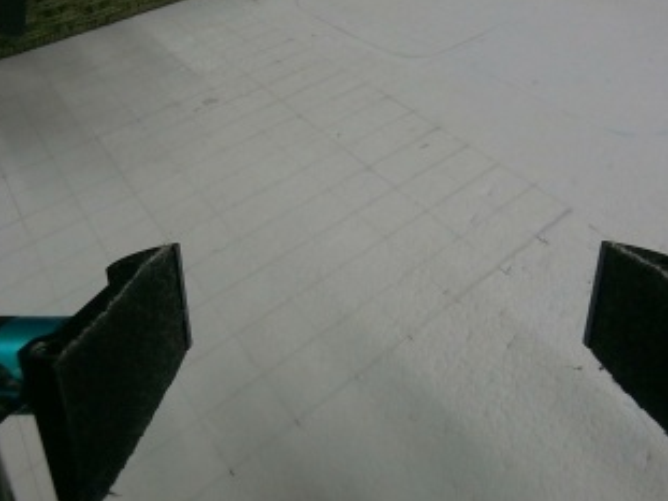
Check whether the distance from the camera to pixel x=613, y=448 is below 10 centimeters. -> no
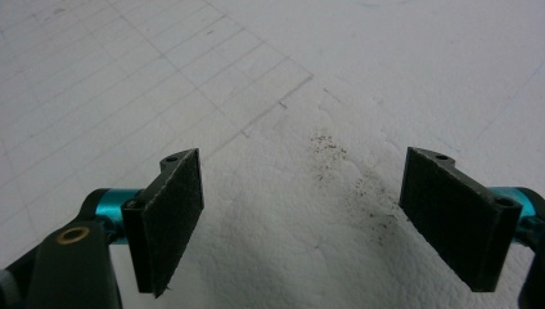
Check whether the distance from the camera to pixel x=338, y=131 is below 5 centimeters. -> no
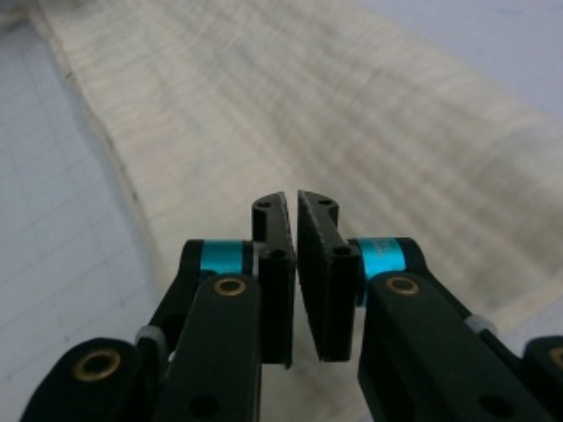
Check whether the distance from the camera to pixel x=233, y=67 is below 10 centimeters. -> no
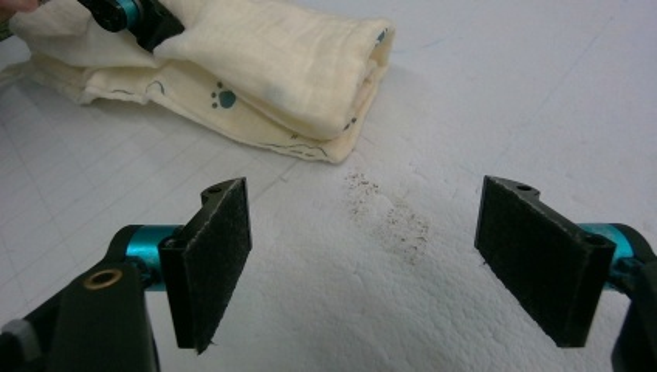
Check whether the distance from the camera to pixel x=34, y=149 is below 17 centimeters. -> no
